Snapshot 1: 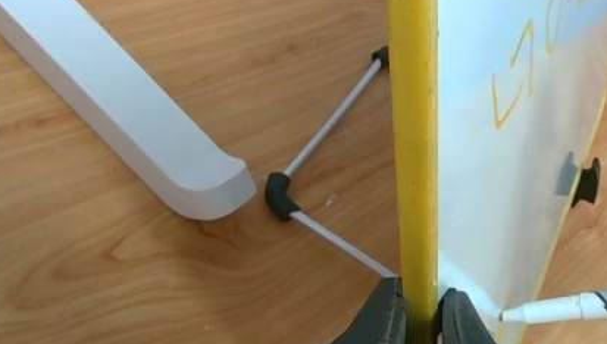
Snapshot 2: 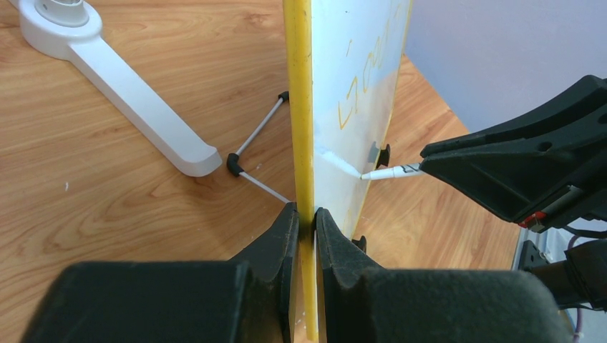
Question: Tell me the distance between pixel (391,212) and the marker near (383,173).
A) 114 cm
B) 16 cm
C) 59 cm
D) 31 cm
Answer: B

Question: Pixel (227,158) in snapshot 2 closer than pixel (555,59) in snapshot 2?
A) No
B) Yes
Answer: B

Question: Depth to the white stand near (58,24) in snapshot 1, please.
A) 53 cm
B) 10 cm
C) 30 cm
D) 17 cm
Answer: C

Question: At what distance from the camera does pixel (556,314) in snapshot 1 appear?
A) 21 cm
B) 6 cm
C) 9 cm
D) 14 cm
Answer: A

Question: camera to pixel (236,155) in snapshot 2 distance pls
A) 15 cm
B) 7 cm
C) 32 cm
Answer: C

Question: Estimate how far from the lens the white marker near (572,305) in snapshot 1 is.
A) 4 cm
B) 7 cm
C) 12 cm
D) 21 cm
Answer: D

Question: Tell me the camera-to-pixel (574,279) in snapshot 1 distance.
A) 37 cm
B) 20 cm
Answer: A

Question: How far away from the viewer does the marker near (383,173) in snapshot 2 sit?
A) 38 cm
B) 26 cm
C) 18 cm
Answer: B

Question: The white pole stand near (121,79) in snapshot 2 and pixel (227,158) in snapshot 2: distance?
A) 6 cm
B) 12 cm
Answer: B

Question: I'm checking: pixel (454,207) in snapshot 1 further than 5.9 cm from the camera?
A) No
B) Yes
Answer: B

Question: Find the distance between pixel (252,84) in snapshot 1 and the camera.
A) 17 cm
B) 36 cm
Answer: B

